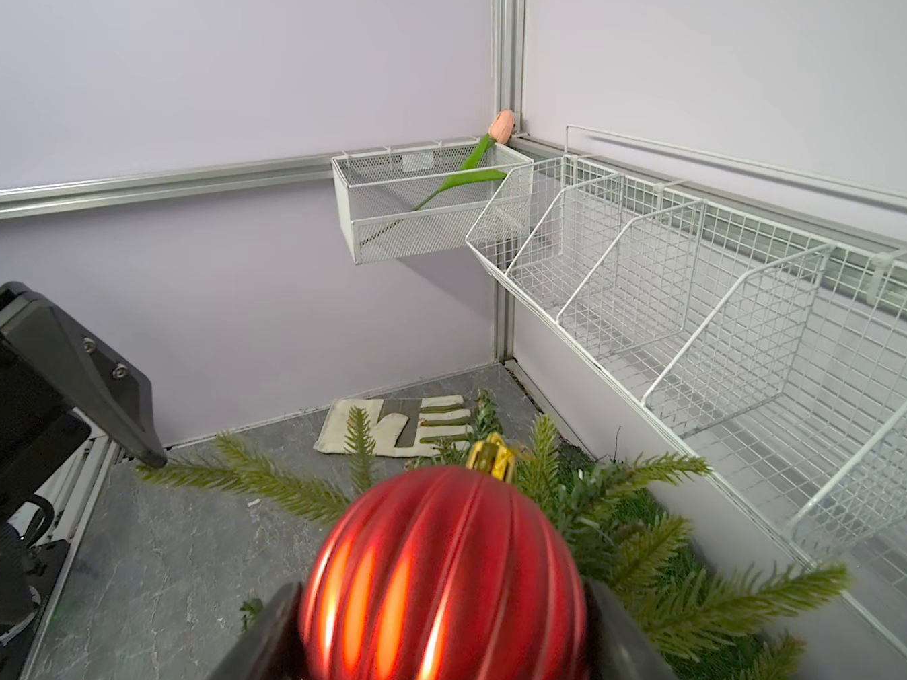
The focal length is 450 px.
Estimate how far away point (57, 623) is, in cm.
53.1
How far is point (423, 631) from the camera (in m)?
0.066
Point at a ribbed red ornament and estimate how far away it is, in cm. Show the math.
Pixel: (442, 602)
Endpoints: (299, 619), (585, 619)
Size in pixels = 585 − 299 = 286 px
Real size ≈ 4.7 cm
Depth = focal length × real size ÷ size in pixels = 450 × 4.7 ÷ 286 = 7.4 cm
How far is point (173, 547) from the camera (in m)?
0.605
